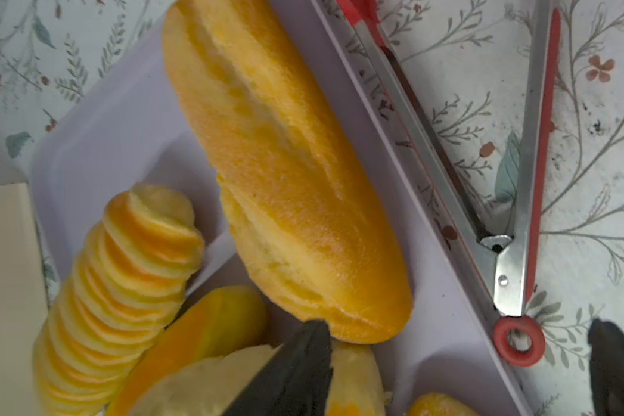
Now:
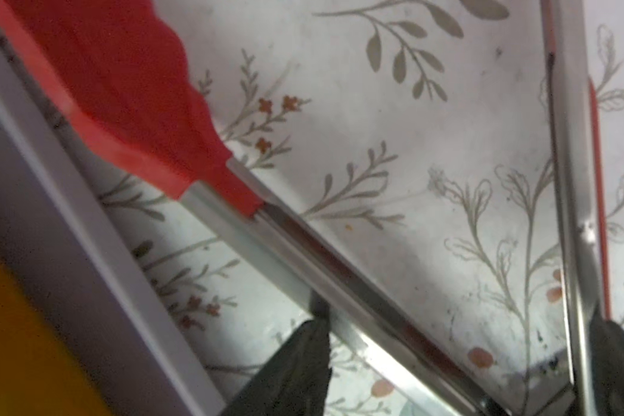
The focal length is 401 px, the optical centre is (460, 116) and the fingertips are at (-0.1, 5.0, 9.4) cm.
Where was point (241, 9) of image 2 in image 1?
out of view
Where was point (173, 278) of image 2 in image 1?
[374, 89]
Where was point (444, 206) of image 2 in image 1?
[514, 26]
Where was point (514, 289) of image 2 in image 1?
[563, 75]
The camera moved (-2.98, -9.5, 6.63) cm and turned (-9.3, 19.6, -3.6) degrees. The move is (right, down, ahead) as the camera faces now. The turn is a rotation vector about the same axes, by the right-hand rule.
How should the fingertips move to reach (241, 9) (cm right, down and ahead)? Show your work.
Same point in image 1: out of view, so can't triangulate
Depth ≈ 10.5 cm
Right of the camera ≈ -5.8 cm
Down from the camera ≈ -2.6 cm
Offset = (right, down, depth) - fingertips = (-5.8, -2.6, 10.5) - (-0.1, 5.0, 9.4) = (-5.7, -7.6, 1.1) cm
If I closed now, would that point be between the fingertips? no
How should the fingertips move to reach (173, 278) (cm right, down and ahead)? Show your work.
Same point in image 1: (374, 89)
Lens distortion: small
Corrected for the turn = (374, 89) rotated by (9.3, -19.6, 3.6) degrees = (212, 1)
Shift in y = 1 - 278 = -277 px
Pixels from centre = 1 - 116 = -115 px
Depth = (focal length × move down - pixels from centre × move ahead) / shift = (401 × (-9.5) - (-115) × 6.63) / (-277) = (-3809.5 - (-762.45)) / (-277) = -3047.05 / (-277) = 11.0 cm
Right of the camera ≈ -7.9 cm
Down from the camera ≈ 4.2 cm
Offset = (right, down, depth) - fingertips = (-7.9, 4.2, 11.0) - (-0.1, 5.0, 9.4) = (-7.8, -0.8, 1.6) cm
If I closed now, would that point be between the fingertips? no
